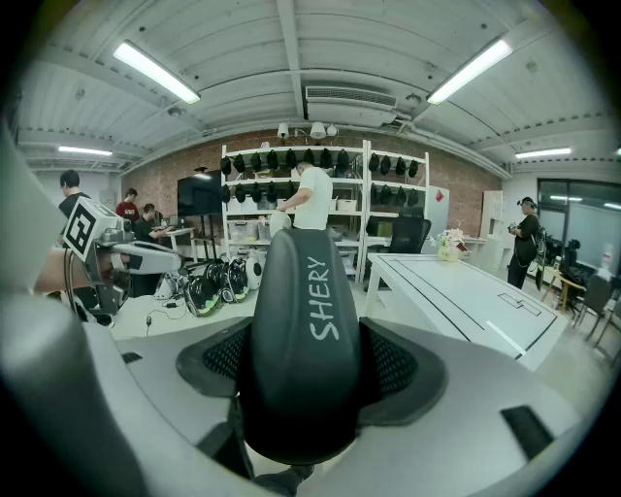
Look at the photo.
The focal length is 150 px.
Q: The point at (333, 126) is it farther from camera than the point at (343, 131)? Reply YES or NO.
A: NO
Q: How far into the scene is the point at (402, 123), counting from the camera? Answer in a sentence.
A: I'd estimate 1.8m.
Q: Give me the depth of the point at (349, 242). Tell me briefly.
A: Estimated at 2.0m.
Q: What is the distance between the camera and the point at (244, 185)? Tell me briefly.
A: 1.9m or so.
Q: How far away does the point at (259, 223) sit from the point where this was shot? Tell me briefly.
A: 1.9m from the camera.
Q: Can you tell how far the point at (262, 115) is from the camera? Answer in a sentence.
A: I'd say 2.1m.
